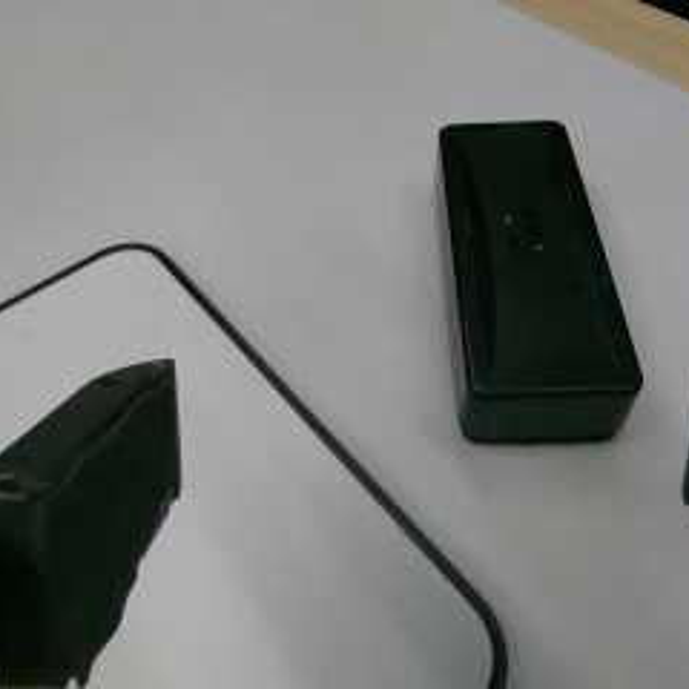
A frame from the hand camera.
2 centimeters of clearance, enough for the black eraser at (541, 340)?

no

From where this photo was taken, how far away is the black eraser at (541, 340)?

0.178 meters

